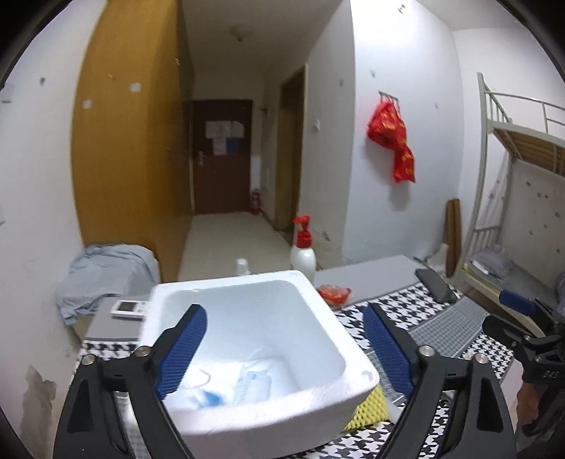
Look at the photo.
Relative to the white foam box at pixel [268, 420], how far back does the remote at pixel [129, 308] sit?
around 26.8 centimetres

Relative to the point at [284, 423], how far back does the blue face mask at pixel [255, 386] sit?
around 13.7 centimetres

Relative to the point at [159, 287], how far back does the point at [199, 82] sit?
around 248.4 centimetres

